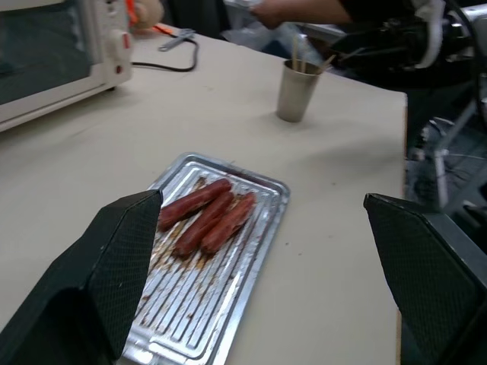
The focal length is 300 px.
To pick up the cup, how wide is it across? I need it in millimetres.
about 49 mm
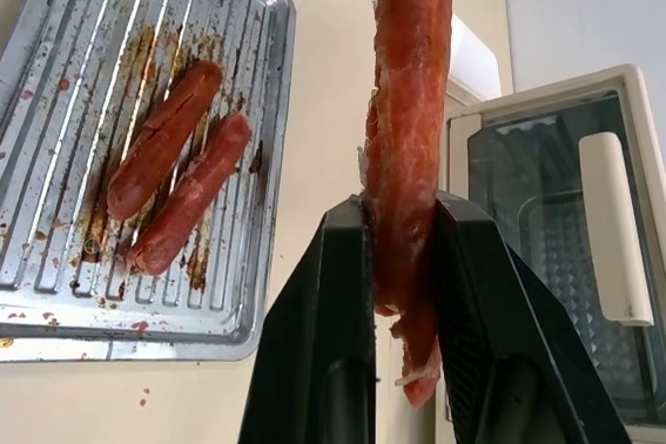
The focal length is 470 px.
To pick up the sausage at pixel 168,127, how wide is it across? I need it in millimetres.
about 18 mm
